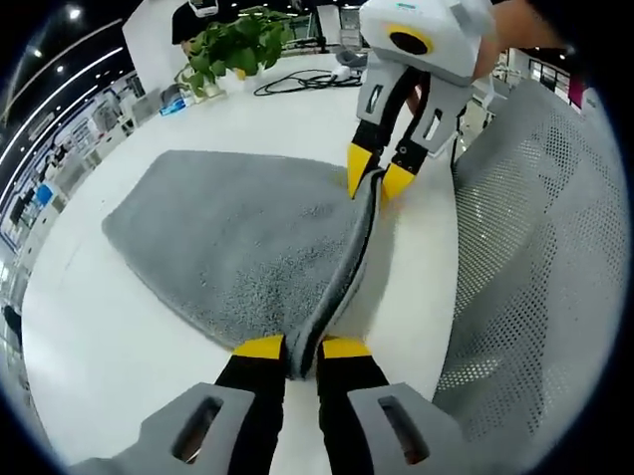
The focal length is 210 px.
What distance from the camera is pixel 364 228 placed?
15.4 centimetres

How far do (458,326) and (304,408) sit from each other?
120mm

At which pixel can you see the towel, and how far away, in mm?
(237, 237), 170 mm

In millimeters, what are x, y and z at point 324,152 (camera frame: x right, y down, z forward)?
(10, -107, 252)

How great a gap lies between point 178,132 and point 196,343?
51.6 centimetres

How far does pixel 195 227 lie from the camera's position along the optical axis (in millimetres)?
179

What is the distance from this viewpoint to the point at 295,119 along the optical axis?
0.324m

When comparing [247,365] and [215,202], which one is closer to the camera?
[247,365]

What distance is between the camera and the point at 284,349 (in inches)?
3.89

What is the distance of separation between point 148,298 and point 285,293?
14.7 cm

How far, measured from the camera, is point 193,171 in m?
0.230

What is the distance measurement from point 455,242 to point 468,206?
0.044 metres

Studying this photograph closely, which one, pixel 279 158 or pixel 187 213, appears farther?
pixel 279 158

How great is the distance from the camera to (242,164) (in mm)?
231

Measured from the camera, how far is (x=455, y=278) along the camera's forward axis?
5.62 inches

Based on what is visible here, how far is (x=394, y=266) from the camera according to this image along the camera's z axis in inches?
6.13

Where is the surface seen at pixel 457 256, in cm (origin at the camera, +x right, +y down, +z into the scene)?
(12.2, 1.6, 15.4)

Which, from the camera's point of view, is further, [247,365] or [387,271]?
[387,271]
